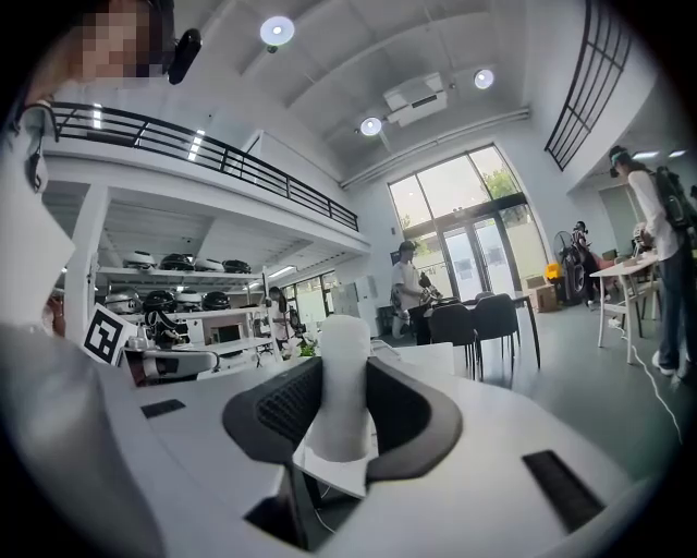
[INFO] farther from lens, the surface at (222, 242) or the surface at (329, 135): surface at (329, 135)
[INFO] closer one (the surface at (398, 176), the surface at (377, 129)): surface at (377, 129)
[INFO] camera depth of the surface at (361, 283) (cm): 457
